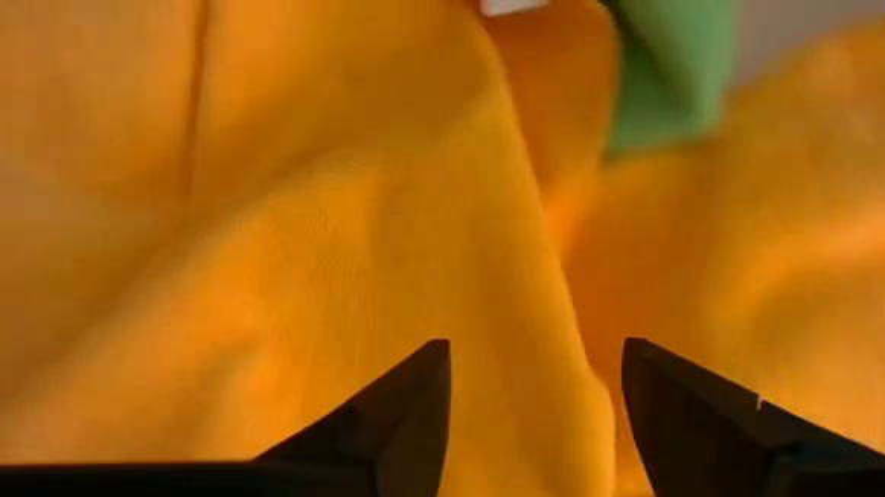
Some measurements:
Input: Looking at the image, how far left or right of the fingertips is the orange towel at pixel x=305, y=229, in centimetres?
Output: To line the gripper up with the orange towel at pixel x=305, y=229, it needs to move 6.9 cm to the left.
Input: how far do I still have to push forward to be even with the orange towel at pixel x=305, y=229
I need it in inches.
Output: Only counting the approach direction, the orange towel at pixel x=305, y=229 is forward of the fingertip plane by 2.0 in.
